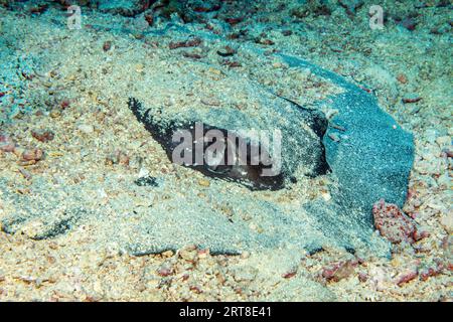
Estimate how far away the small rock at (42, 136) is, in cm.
281.3
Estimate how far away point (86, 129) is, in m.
2.95
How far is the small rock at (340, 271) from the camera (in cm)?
240.8
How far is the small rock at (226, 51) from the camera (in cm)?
400.4
